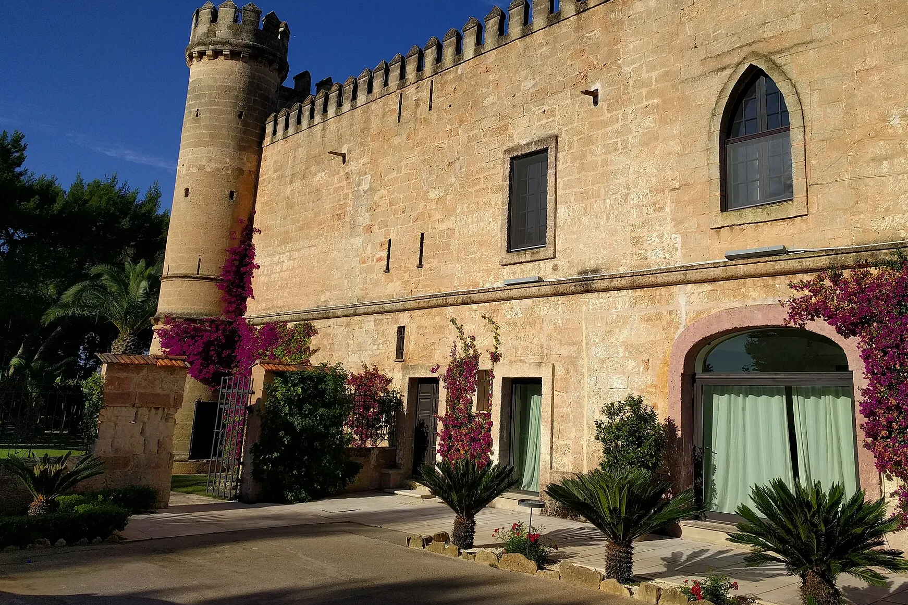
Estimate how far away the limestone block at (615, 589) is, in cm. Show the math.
Edges: (599, 585), (631, 592)
Real size ~ 29.0 cm
Size in the image = sqrt((631 - 599)**2 + (592 - 585)**2) = 33 px
Focal length ~ 770 px
Depth = focal length * real size / size in the image = 770 * 29.0 / 33 = 676.7 cm
